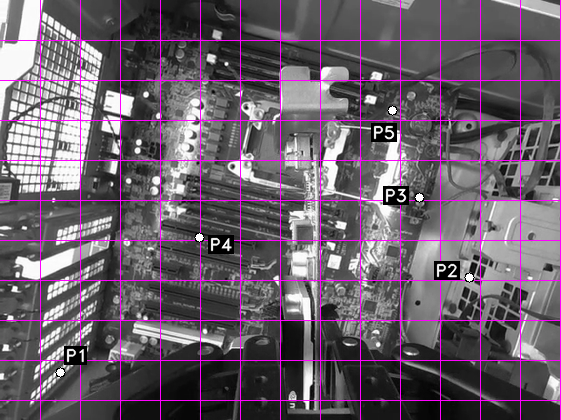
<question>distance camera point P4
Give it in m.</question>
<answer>0.326</answer>
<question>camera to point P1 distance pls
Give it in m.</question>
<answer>0.278</answer>
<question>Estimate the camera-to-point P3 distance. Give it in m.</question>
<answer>0.329</answer>
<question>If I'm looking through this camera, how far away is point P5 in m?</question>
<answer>0.320</answer>
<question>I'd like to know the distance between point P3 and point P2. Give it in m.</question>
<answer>0.097</answer>
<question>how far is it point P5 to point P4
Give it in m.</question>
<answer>0.216</answer>
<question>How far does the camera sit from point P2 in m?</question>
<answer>0.343</answer>
